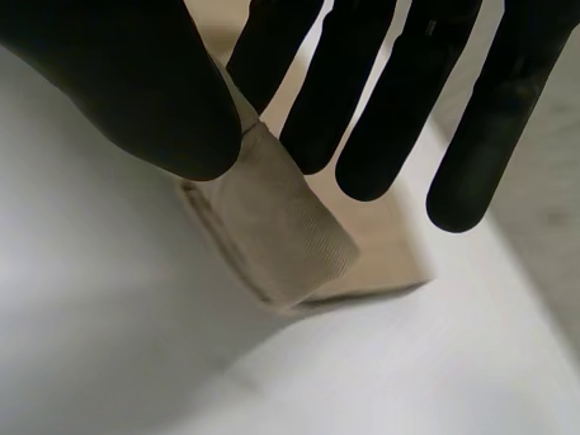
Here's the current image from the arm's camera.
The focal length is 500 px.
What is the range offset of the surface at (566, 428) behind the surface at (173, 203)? By about 7.3 inches.
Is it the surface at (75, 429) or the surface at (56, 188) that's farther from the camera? I think the surface at (56, 188).
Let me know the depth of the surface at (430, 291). Around 18.6 inches.
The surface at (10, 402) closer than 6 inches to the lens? No.
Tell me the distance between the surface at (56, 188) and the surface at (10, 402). About 4.5 inches, straight-line.
